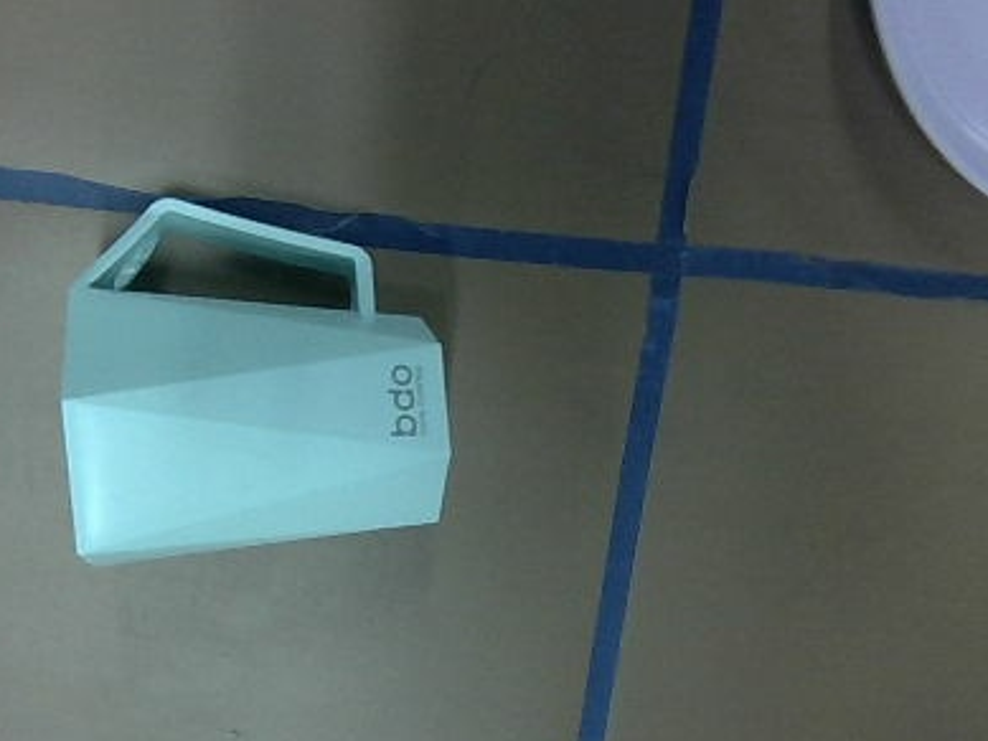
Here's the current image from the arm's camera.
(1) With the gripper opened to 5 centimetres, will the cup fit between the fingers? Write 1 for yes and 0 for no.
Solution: 0
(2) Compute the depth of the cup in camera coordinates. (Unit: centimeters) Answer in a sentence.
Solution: Looking through the camera, the cup is about 32.0 centimetres away.
